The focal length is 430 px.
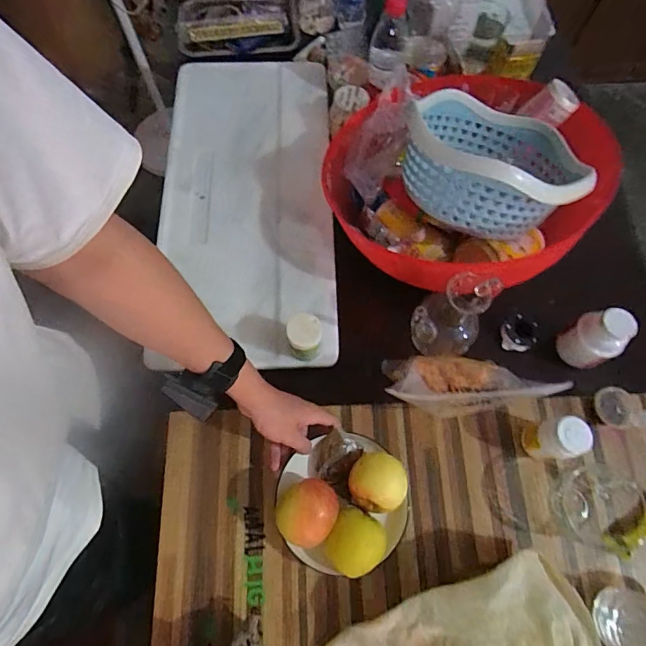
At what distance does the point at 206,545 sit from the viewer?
0.583m

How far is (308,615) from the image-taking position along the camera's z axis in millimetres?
554

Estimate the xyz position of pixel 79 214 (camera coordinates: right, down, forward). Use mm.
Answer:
(-171, -76, 306)

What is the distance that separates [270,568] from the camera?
57.0 centimetres

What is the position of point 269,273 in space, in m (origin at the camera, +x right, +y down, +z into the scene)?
(-0.088, -0.082, 0.722)

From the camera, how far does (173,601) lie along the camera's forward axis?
0.556 meters

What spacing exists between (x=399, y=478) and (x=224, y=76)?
0.826 metres

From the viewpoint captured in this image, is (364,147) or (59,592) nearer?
(59,592)

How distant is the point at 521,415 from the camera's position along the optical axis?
2.120 ft

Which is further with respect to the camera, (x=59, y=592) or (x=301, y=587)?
(x=301, y=587)

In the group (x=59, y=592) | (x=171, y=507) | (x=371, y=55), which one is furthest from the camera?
(x=371, y=55)

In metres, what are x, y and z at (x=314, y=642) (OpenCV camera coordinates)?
(-0.010, 0.399, 0.543)

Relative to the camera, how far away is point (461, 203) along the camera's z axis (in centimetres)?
55.7

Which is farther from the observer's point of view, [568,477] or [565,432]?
[568,477]

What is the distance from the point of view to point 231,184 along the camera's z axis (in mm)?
783

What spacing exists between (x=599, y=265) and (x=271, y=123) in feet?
2.106

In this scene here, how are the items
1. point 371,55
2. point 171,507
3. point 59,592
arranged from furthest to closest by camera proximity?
point 371,55
point 171,507
point 59,592

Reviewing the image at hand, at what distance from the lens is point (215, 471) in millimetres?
616

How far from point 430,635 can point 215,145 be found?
2.708 feet

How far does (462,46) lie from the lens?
0.832 m

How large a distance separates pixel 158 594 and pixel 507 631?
42.0cm

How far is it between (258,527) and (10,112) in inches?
20.86

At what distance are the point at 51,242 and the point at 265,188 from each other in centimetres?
52.6
